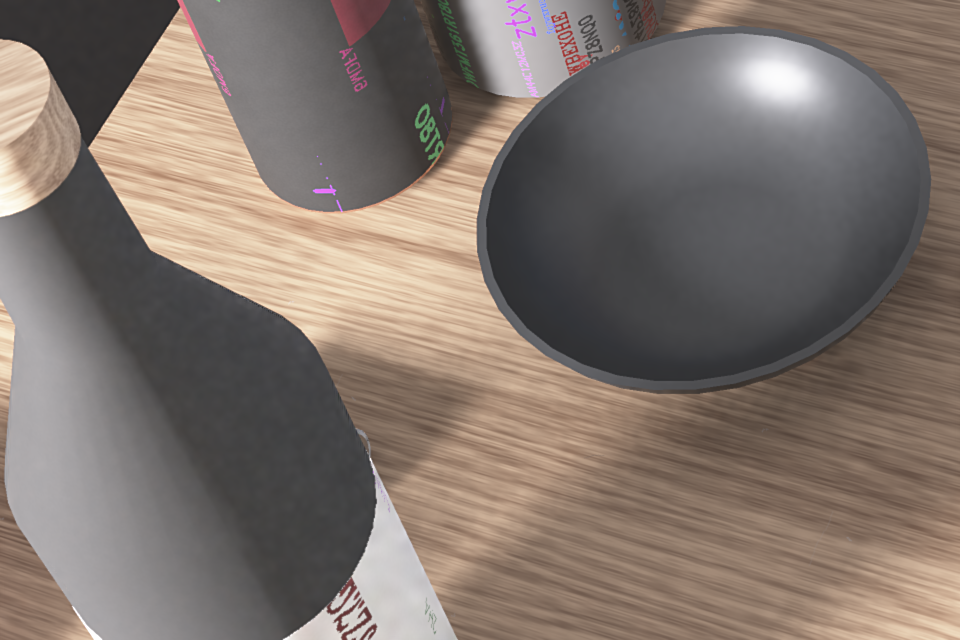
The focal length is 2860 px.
The picture puts the bowl near (703, 209) at a depth of 86.6 cm.
The distance between the camera and the spot at pixel (175, 22) comes out to 97.3 cm.
When the spot at pixel (667, 367) and the spot at pixel (366, 584) are compared by distance to the camera, the closer is the spot at pixel (366, 584).
